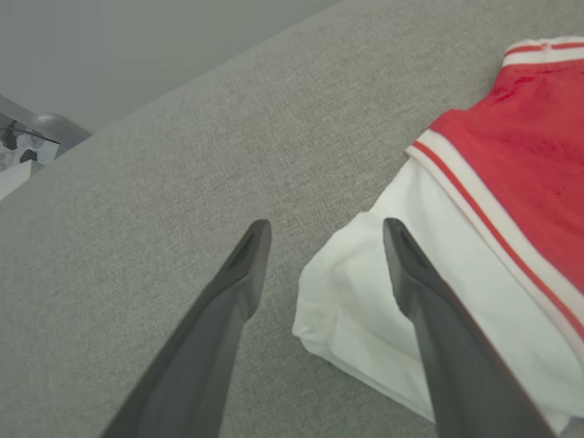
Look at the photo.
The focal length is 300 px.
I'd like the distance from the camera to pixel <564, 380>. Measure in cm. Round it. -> I'd say 11 centimetres.
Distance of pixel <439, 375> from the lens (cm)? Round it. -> It's about 6 centimetres away.
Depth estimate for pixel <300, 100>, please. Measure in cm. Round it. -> I'd estimate 19 centimetres.
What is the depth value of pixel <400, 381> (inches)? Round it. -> 5 inches from the camera.
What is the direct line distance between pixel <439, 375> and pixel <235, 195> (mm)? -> About 143 millimetres.
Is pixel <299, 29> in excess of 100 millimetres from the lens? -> Yes.
